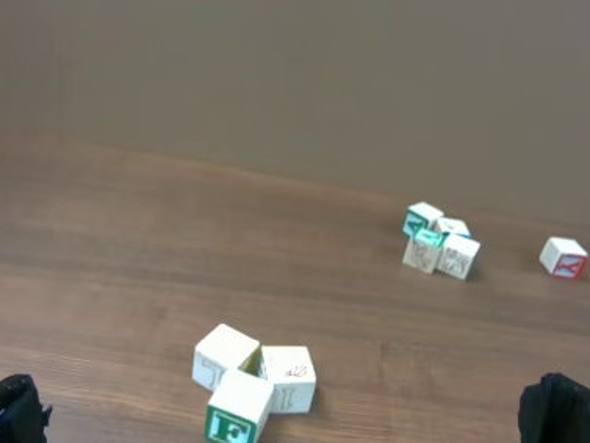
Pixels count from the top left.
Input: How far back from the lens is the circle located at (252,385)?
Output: Depth: 288mm.
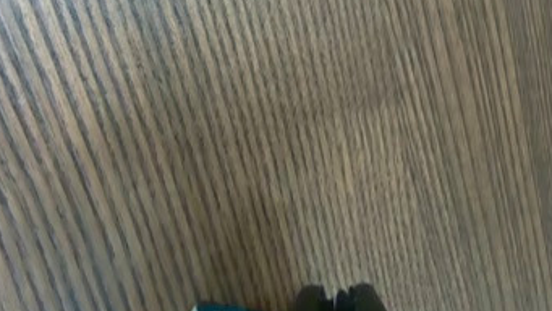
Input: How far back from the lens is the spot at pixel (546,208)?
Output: Depth: 138mm.
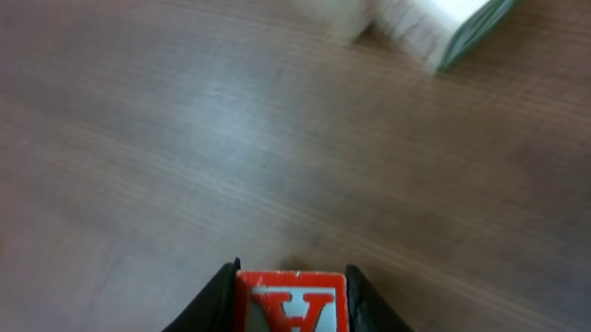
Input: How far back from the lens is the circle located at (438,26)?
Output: Depth: 81mm.
